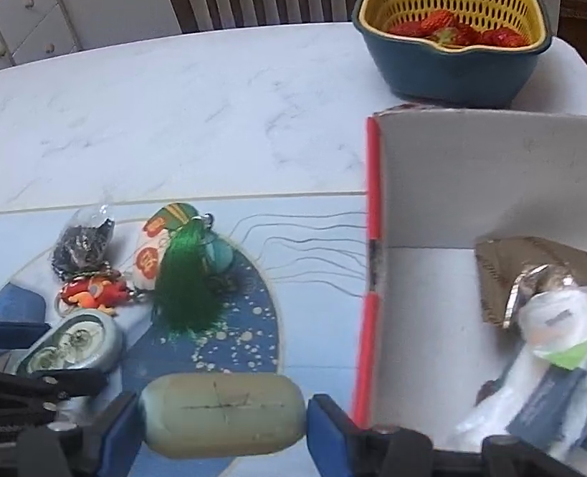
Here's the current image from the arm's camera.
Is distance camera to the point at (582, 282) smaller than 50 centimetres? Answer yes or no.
Yes

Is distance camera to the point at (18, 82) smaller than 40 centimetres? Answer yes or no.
No

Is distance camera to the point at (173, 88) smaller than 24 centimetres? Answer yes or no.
No

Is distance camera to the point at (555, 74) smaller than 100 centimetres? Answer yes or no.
Yes

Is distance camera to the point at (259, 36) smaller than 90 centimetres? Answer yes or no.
Yes

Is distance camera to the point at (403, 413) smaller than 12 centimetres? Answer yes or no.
No

